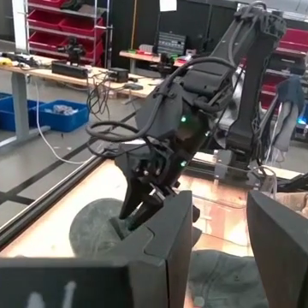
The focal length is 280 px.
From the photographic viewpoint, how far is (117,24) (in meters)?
4.980

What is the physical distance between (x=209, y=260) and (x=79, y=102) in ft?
12.180

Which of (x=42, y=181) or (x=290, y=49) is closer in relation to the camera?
(x=42, y=181)

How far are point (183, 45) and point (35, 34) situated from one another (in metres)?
2.528

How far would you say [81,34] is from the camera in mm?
4899

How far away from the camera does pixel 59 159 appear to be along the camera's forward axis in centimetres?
274.5

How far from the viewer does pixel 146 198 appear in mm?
428

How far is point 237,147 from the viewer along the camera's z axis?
678 millimetres

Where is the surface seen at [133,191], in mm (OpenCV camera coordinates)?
(-30, 58, 439)

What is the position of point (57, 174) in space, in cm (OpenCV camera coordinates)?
(-80.4, 17.2, 249.6)

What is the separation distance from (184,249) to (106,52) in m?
5.414

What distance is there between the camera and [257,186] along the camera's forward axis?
686 millimetres

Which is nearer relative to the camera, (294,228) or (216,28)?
(294,228)

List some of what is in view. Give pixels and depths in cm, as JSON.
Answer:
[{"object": "hat", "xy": [95, 230], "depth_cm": 46.6}]

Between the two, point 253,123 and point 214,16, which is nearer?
point 253,123

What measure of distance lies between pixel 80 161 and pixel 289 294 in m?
2.786

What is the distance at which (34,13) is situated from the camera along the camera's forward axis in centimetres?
501.4

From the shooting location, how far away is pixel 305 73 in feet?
12.516
